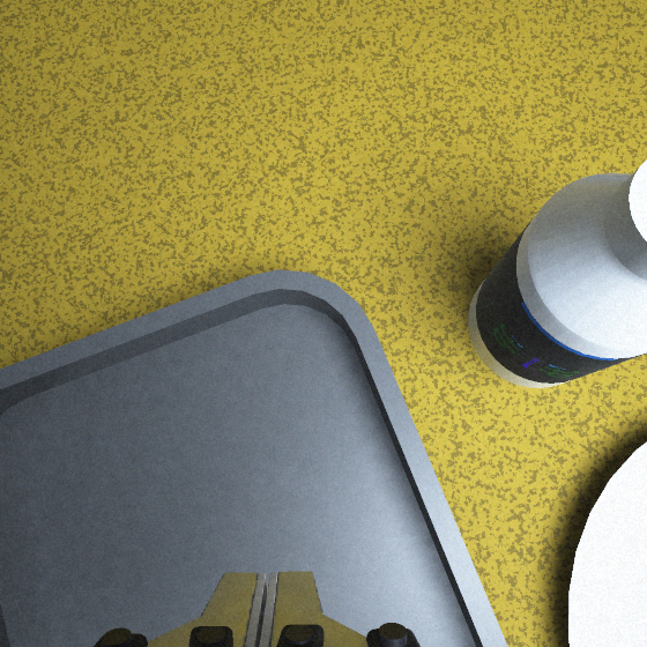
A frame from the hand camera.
The camera is separated from pixel (149,155) by 27 centimeters.
The 3D distance between pixel (102,599) and the bottle seen at (569,287) comes to 20 centimeters.
The distance between the lens and pixel (279,4) is 28 centimeters.
Seen from the camera, the bottle seen at (569,287) lies at a depth of 16 centimeters.
Pixel (149,155) and pixel (409,32) are 14 centimeters apart.
Checking pixel (430,467) against pixel (409,32), the farther from the camera turns out to be pixel (409,32).
The distance from the camera to pixel (102,599) is 22 centimeters.
Pixel (430,467) lies at a distance from pixel (357,305) of about 6 centimeters.
